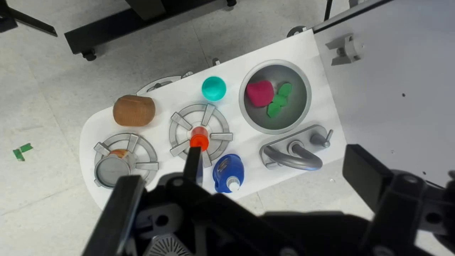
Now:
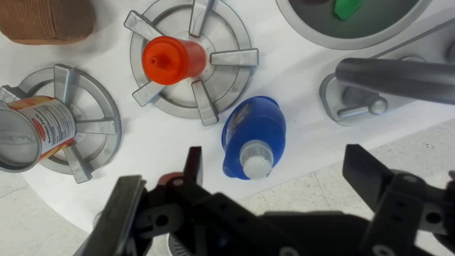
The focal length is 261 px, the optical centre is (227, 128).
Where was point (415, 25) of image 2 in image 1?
[299, 126]
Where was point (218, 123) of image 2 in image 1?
[211, 166]
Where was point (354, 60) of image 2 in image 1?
[269, 148]
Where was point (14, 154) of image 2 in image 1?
[113, 180]
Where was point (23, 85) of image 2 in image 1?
[107, 142]
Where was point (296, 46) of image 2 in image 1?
[249, 131]
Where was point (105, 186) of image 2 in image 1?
hidden
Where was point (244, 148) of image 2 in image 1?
[228, 179]
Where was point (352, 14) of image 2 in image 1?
[275, 116]
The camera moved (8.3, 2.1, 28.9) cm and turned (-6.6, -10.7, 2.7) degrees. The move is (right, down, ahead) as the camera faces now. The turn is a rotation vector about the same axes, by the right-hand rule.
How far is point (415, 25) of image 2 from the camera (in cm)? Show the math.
In image 1: (299, 126)
Lens distortion: small
With the camera's turn undone = (299, 126) rotated by (6.6, 10.7, -2.7) degrees = (355, 90)
Shift in y = 90 - 25 = 65 px
Pixels from centre = 90 - 128 = -38 px
Depth = (focal length * move down - pixels from centre * move ahead) / shift = (261 * 2.1 - (-38) * 28.9) / 65 = (548.1 - (-1098.2)) / 65 = 1646.3 / 65 = 25.3 cm
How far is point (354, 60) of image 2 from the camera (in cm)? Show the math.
In image 1: (269, 148)
Lens distortion: small
With the camera's turn undone = (269, 148) rotated by (6.6, 10.7, -2.7) degrees = (321, 115)
Shift in y = 115 - 60 = 55 px
Pixels from centre = 115 - 128 = -13 px
Depth = (focal length * move down - pixels from centre * move ahead) / shift = (261 * 2.1 - (-13) * 28.9) / 55 = (548.1 - (-375.7)) / 55 = 923.8 / 55 = 16.8 cm
